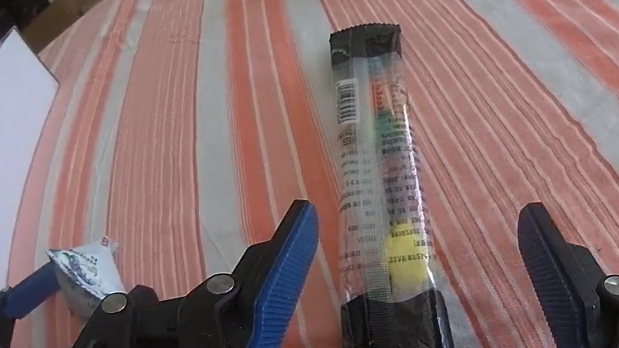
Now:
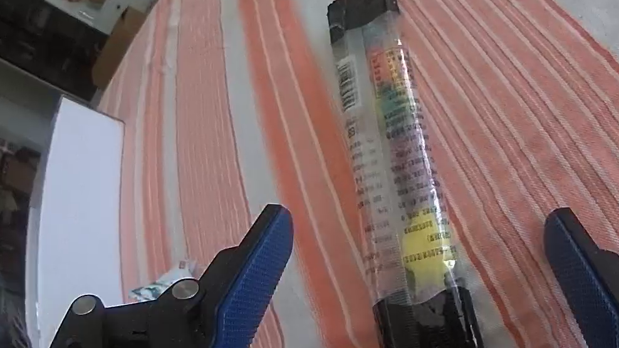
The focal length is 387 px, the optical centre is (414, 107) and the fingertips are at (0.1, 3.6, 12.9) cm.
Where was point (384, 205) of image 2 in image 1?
[373, 209]
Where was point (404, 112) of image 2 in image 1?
[401, 135]
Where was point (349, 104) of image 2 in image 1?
[347, 118]
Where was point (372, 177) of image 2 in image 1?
[363, 183]
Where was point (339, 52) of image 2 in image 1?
[340, 73]
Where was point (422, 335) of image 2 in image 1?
[399, 332]
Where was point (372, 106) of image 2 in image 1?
[370, 124]
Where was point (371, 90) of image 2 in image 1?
[371, 111]
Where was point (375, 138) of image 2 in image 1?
[370, 151]
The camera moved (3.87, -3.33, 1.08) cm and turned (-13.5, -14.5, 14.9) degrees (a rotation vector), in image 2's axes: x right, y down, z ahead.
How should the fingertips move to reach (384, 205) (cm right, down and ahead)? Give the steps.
In image 1: (373, 209)
Lens distortion: small
Corrected for the turn = (373, 209) rotated by (13.5, 14.5, -14.9) degrees = (486, 111)
Disparity in x = 486 - 384 = 102 px
Pixels from centre = 486 - 414 = 72 px
Depth = (focal length × move right - pixels from centre × move ahead) / disparity = (387 × 3.87 - 72 × 1.08) / 102 = (1497.69 - 77.76) / 102 = 1419.93 / 102 = 13.9 cm
Right of the camera = (x - centre x) × depth / focal length = (384 - 414) × 13.9 / 387 = -1.1 cm
Down from the camera = (y - centre y) × depth / focal length = (205 - 107) × 13.9 / 387 = 3.5 cm
Offset = (right, down, depth) - fingertips = (-1.1, 3.5, 13.9) - (0.1, 3.6, 12.9) = (-1.2, -0.1, 1.0) cm
Would closing now pinch that exact spot? maybe
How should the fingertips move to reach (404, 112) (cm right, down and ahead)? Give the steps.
In image 1: (401, 135)
Lens distortion: small
Corrected for the turn = (401, 135) rotated by (13.5, 14.5, -14.9) degrees = (496, 33)
Disparity in x = 496 - 404 = 92 px
Pixels from centre = 496 - 414 = 82 px
Depth = (focal length × move right - pixels from centre × move ahead) / disparity = (387 × 3.87 - 82 × 1.08) / 92 = (1497.69 - 88.56) / 92 = 1409.13 / 92 = 15.3 cm
Right of the camera = (x - centre x) × depth / focal length = (404 - 414) × 15.3 / 387 = -0.4 cm
Down from the camera = (y - centre y) × depth / focal length = (112 - 107) × 15.3 / 387 = 0.2 cm
Offset = (right, down, depth) - fingertips = (-0.4, 0.2, 15.3) - (0.1, 3.6, 12.9) = (-0.5, -3.4, 2.4) cm
Would closing now pinch that exact spot? no
